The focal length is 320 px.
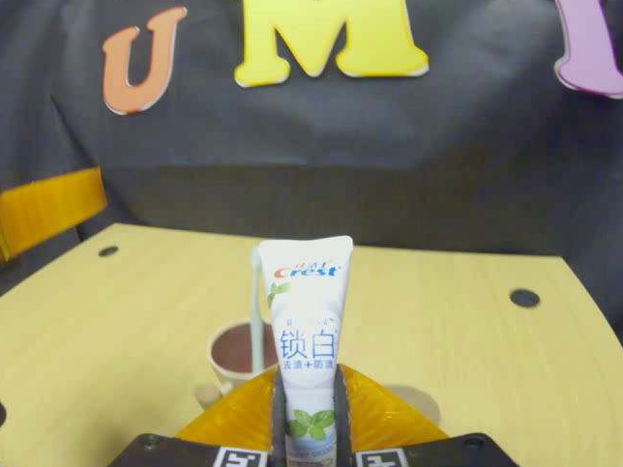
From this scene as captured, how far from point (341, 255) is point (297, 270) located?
0.083 feet

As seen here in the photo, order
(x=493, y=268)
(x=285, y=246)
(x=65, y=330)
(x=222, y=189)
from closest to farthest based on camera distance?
(x=285, y=246), (x=65, y=330), (x=493, y=268), (x=222, y=189)

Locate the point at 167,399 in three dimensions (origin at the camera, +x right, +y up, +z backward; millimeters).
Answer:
(-165, -215, -280)

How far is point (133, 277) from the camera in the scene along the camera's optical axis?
52.0 centimetres

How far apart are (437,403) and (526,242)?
406mm

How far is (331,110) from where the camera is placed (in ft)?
1.691

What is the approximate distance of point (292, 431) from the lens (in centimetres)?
10.8

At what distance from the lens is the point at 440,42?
389mm

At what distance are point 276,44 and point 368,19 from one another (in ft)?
0.599

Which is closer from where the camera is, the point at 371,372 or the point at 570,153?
the point at 371,372

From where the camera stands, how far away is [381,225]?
580 millimetres

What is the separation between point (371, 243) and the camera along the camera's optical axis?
1.980ft

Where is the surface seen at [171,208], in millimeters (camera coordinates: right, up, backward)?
(-329, 67, -680)

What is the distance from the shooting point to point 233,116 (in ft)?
1.851

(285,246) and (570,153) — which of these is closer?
(285,246)

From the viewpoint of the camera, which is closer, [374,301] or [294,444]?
[294,444]

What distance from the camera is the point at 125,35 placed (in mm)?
544

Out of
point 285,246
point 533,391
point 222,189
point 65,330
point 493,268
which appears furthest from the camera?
point 222,189

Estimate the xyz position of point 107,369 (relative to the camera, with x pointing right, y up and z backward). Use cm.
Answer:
(-27.2, -20.5, -31.1)

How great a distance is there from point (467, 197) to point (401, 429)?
0.507 meters

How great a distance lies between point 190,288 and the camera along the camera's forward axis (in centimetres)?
48.5

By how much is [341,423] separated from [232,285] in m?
0.427

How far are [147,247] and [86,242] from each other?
0.252 meters
